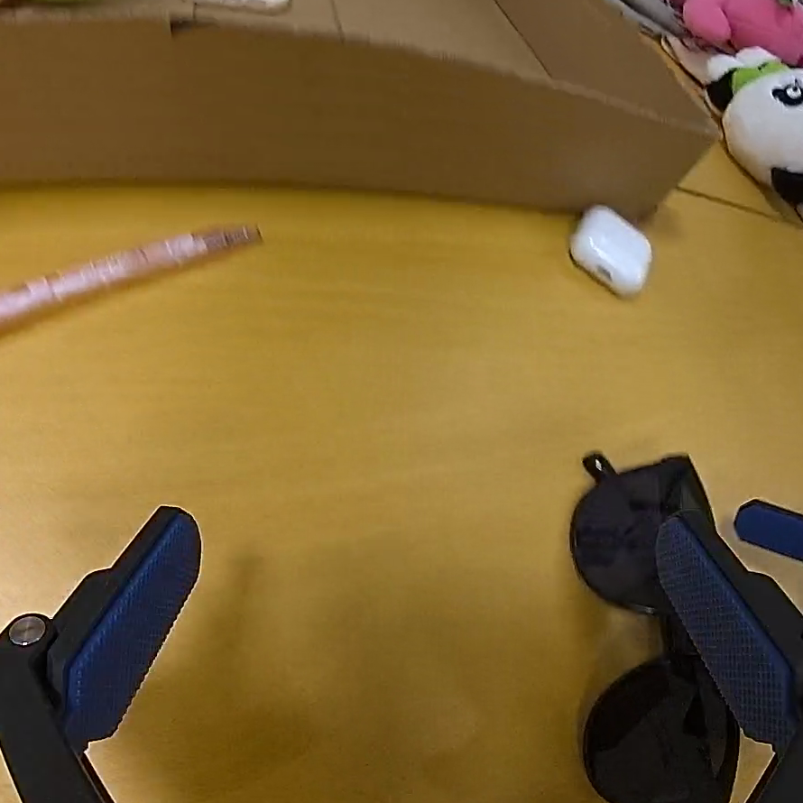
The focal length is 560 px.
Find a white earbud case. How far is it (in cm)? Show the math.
Pixel: (611, 250)
Endpoints: (577, 225), (648, 277)
Span in pixels = sqrt((648 - 577)**2 + (277 - 225)**2) = 88 px
Physical span ~ 4.7 cm
Depth = focal length * physical span / span in pixels = 560 * 4.7 / 88 = 29.9 cm
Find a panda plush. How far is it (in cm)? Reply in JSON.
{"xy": [794, 126], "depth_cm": 43.4}
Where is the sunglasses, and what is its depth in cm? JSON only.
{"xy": [627, 541], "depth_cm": 18.8}
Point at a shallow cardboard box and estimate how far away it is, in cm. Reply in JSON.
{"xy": [257, 108], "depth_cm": 18.8}
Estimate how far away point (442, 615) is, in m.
0.17
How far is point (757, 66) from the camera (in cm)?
51.2
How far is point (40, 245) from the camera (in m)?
0.18
